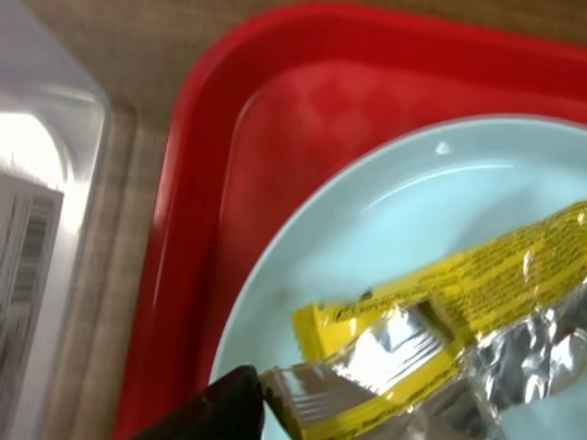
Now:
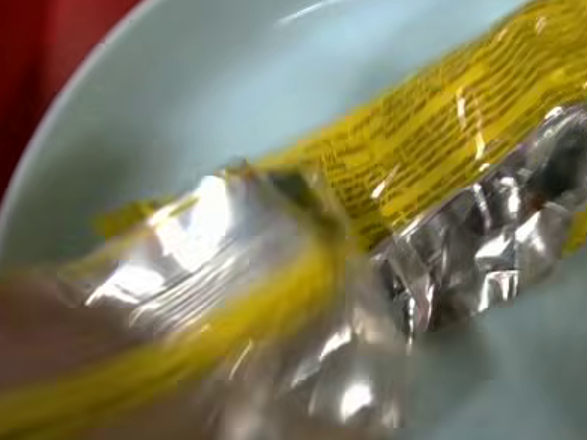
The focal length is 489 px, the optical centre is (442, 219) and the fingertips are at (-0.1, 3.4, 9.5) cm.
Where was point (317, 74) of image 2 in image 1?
[427, 226]
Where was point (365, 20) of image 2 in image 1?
[465, 189]
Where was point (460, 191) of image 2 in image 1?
[521, 322]
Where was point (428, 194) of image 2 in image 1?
[499, 320]
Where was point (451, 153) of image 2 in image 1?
[517, 296]
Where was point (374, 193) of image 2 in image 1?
[462, 315]
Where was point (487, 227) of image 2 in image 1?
[532, 345]
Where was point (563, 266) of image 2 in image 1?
[584, 378]
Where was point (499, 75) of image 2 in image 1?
[552, 250]
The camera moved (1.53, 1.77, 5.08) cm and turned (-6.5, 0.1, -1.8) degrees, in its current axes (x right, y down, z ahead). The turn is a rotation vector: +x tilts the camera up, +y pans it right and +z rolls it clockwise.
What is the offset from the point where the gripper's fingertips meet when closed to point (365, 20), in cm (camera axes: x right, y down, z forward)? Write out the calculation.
Same point in image 1: (465, 189)
Lens distortion: small
Without the rotation = (465, 189) rotated by (6.5, -0.1, 1.8) degrees = (466, 133)
Parallax in y = 133 − 20 = 113 px
Pixels from centre = 133 − 219 = -86 px
Depth = (focal length × move down − pixels from centre × move ahead) ÷ parallax = (489 × 1.77 − (-86) × 5.08) ÷ 113 = (865.53 − (-436.88)) ÷ 113 = 1302.41 ÷ 113 = 11.5 cm
Right of the camera = (x − centre x) × depth ÷ focal length = (365 − 442) × 11.5 ÷ 489 = -1.8 cm
Down from the camera = (y − centre y) × depth ÷ focal length = (20 − 219) × 11.5 ÷ 489 = -4.7 cm
From the fingertips = (right, down, depth) − fingertips = (-1.8, -4.7, 11.5) − (-0.1, 3.4, 9.5) = (-1.7, -8.1, 2.0) cm
Is that point where the fingertips would close? no
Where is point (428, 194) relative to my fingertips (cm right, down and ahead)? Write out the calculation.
Same point in image 1: (499, 320)
Lens distortion: small
Without the rotation = (499, 320) rotated by (6.5, -0.1, 1.8) degrees = (495, 265)
Parallax in y = 265 − 194 = 71 px
Pixels from centre = 265 − 219 = 46 px
Depth = (focal length × move down − pixels from centre × move ahead) ÷ parallax = (489 × 1.77 − 46 × 5.08) ÷ 71 = (865.53 − 233.68) ÷ 71 = 631.85 ÷ 71 = 8.9 cm
Right of the camera = (x − centre x) × depth ÷ focal length = (428 − 442) × 8.9 ÷ 489 = -0.3 cm
Down from the camera = (y − centre y) × depth ÷ focal length = (194 − 219) × 8.9 ÷ 489 = -0.5 cm
From the fingertips = (right, down, depth) − fingertips = (-0.3, -0.5, 8.9) − (-0.1, 3.4, 9.5) = (-0.2, -3.9, -0.6) cm
Is that point where the fingertips would close? no
